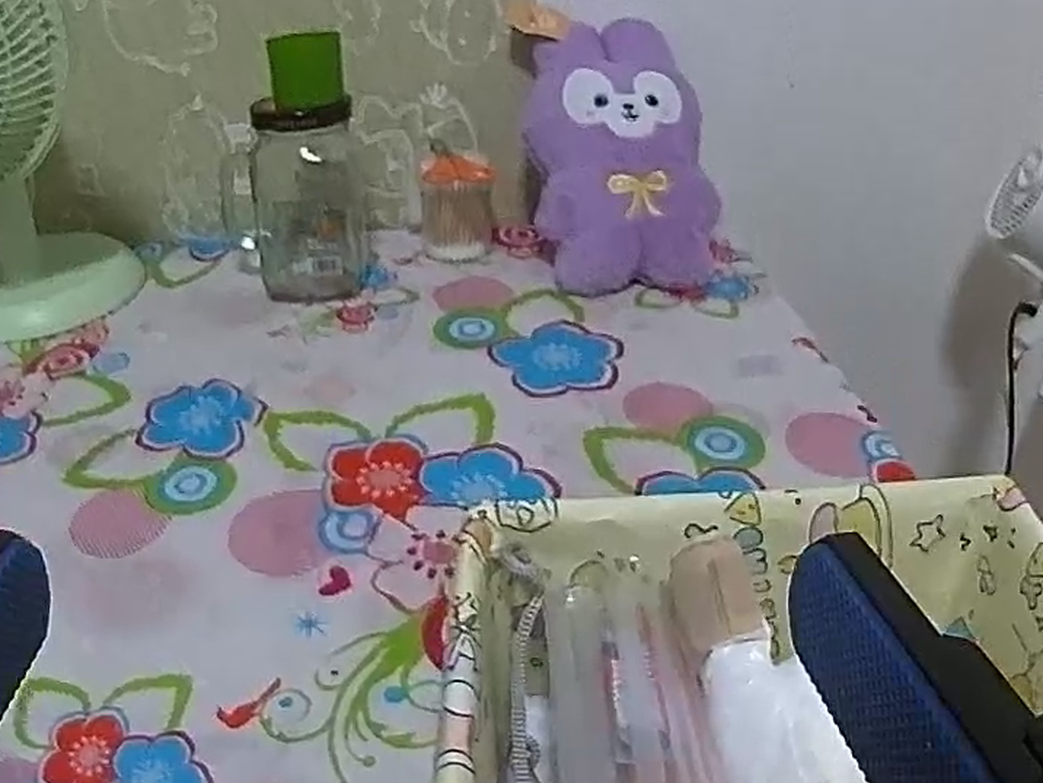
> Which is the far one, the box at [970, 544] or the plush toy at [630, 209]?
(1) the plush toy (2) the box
1
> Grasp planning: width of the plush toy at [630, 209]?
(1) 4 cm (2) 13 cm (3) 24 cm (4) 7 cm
2
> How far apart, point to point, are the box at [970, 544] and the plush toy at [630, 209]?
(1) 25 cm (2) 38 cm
2
